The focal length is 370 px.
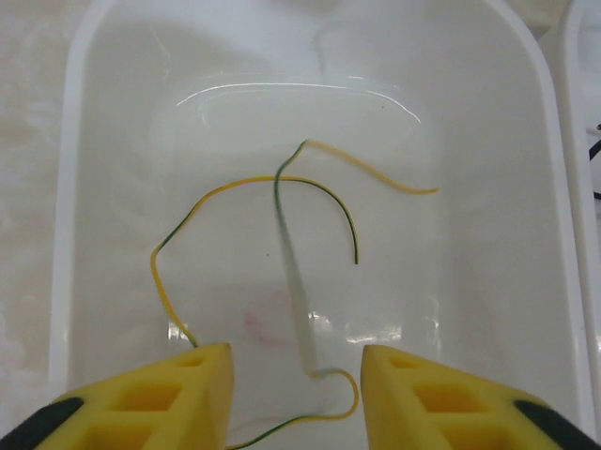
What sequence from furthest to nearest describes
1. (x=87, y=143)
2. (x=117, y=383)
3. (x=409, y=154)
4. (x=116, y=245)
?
1. (x=409, y=154)
2. (x=116, y=245)
3. (x=87, y=143)
4. (x=117, y=383)

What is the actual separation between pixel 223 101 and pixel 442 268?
5.23 inches

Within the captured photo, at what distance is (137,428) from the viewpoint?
0.06 meters

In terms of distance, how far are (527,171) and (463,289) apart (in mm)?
65

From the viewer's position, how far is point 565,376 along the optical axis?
12.3 centimetres

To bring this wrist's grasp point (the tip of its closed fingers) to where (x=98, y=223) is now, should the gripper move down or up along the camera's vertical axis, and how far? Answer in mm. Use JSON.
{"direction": "up", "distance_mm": 36}

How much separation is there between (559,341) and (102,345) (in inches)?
6.05

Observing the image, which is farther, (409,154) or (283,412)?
(409,154)

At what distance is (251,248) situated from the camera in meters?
0.17

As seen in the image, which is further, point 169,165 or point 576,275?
point 169,165

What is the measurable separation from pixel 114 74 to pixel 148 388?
99 mm

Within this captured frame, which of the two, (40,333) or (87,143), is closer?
(87,143)

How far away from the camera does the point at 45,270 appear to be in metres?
0.16

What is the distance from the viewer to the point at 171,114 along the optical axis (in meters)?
0.17

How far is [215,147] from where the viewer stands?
6.76 inches

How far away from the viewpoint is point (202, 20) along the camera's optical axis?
0.445ft

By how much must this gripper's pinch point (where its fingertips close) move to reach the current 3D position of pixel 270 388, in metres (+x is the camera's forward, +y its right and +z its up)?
(0.070, -0.011, -0.037)

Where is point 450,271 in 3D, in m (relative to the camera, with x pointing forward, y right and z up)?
(0.181, 0.077, -0.021)

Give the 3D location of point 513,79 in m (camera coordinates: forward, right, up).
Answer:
(0.143, 0.086, 0.058)

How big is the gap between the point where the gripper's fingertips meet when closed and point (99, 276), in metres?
0.07

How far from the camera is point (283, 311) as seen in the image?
16.9 centimetres

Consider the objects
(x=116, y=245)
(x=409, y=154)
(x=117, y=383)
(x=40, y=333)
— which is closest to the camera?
(x=117, y=383)

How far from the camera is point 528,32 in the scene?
0.14 metres

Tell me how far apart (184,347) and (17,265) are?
80mm

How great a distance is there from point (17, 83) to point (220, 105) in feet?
0.30

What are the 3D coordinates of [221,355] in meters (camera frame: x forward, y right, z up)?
(0.083, -0.016, -0.029)

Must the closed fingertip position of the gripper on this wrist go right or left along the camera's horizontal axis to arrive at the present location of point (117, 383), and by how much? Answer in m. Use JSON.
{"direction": "left", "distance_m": 0.034}
